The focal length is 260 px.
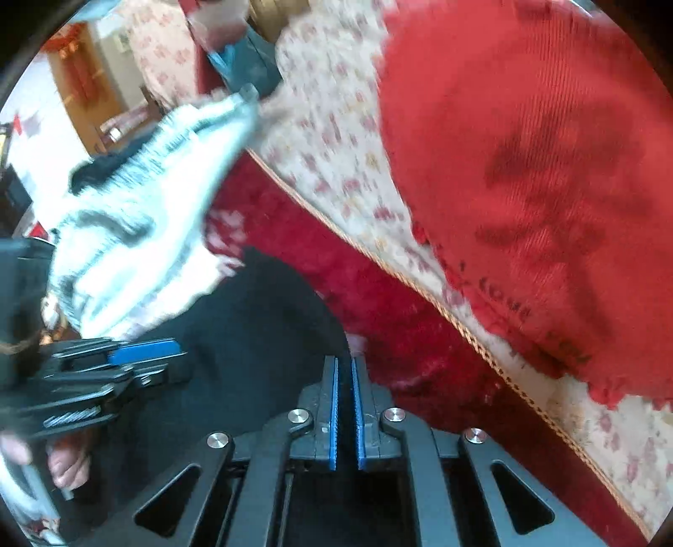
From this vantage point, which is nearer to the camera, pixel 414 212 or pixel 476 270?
pixel 476 270

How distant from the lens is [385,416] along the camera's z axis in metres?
0.078

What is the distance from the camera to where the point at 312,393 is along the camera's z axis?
0.094 metres

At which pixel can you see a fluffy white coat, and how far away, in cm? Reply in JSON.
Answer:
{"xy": [139, 218], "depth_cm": 27.8}

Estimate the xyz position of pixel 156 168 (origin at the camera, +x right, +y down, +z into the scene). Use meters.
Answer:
(-0.283, -0.203, 0.294)

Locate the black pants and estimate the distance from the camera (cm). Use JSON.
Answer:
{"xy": [251, 336], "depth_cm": 18.1}

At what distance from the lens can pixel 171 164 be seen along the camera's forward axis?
0.317 metres

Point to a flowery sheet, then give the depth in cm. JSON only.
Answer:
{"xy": [336, 139], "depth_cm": 37.2}

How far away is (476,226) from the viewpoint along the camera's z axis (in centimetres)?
15.4

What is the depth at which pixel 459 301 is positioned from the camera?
0.215 metres

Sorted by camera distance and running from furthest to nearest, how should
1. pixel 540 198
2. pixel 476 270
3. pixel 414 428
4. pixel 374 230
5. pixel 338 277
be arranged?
1. pixel 374 230
2. pixel 338 277
3. pixel 476 270
4. pixel 540 198
5. pixel 414 428

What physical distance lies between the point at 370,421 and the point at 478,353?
0.390ft

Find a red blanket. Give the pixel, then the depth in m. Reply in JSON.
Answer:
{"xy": [377, 303], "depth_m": 0.190}

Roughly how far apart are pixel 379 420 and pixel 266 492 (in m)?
0.044

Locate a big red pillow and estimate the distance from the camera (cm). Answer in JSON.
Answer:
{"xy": [525, 147], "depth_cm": 9.4}

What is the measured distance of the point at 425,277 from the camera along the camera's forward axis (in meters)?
0.238

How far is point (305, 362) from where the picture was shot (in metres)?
0.159

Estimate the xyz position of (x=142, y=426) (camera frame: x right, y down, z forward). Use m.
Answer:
(-0.157, 0.103, 0.146)

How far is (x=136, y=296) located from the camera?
0.291 meters

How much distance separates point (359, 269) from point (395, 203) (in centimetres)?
15.9

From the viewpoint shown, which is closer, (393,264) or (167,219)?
(393,264)

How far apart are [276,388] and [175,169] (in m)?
0.381
